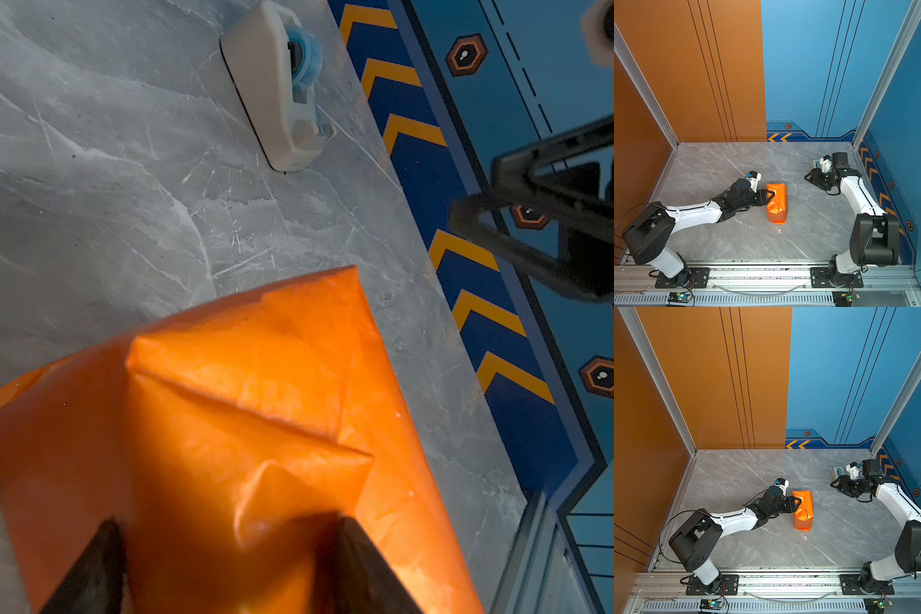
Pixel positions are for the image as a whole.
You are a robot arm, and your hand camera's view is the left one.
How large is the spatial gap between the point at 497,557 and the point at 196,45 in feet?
1.71

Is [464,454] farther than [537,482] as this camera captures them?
No

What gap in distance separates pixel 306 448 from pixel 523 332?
0.58 meters

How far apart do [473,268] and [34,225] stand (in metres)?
0.55

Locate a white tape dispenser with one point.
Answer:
(278, 86)

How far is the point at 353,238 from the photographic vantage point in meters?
0.43

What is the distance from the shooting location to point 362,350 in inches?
4.69

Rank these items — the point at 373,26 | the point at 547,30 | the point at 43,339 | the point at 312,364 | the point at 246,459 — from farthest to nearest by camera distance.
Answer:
the point at 373,26 → the point at 547,30 → the point at 43,339 → the point at 312,364 → the point at 246,459

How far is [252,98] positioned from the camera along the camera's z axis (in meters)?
0.35

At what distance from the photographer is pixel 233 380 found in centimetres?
8.7

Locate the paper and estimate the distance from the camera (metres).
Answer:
(229, 428), 0.079 metres

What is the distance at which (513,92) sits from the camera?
0.57m

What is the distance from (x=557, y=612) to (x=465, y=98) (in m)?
0.56

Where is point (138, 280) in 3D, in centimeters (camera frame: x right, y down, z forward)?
(-9.3, -1.4, 22.5)

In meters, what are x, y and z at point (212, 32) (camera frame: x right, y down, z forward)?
(-0.080, -0.215, 0.350)

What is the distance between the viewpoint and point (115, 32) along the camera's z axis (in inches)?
10.33

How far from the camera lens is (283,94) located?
34.0 cm

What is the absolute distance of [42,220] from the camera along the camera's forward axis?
19.0 cm

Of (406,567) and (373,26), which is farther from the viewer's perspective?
(373,26)
